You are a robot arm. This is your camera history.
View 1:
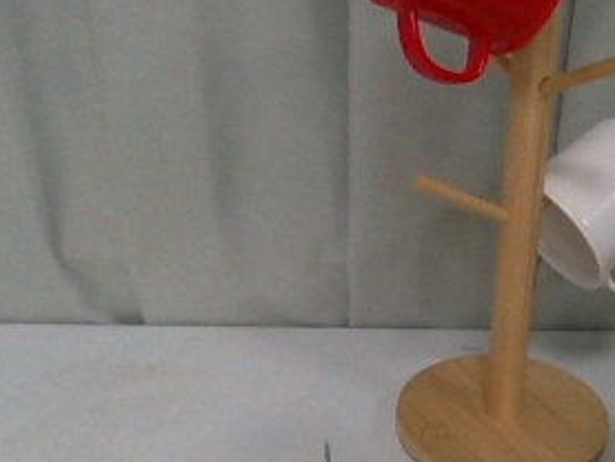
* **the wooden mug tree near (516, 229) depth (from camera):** 448 mm
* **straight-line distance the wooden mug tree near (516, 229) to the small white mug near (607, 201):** 50 mm
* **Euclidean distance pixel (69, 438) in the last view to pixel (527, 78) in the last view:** 329 mm
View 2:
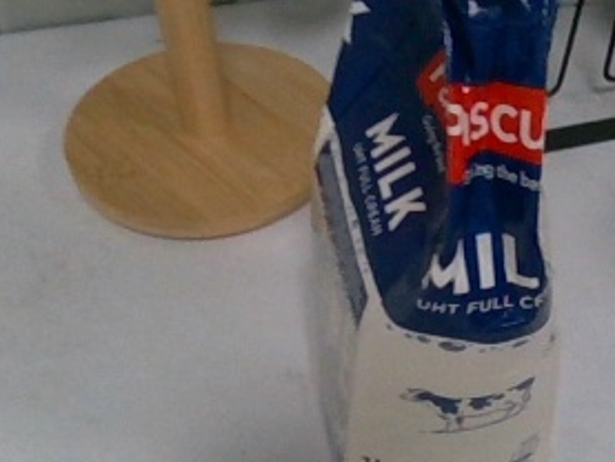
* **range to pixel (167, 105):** 426 mm
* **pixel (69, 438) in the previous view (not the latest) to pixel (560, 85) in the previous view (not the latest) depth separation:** 120 mm
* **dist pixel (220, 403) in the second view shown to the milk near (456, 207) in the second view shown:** 167 mm
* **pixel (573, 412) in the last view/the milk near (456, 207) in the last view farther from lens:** pixel (573, 412) in the last view
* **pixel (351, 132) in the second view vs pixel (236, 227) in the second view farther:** pixel (236, 227) in the second view
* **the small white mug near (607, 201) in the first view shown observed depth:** 447 mm
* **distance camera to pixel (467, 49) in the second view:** 172 mm
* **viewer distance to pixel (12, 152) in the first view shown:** 553 mm
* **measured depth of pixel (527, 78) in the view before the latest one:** 410 mm
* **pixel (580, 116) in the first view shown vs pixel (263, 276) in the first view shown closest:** pixel (580, 116) in the first view shown
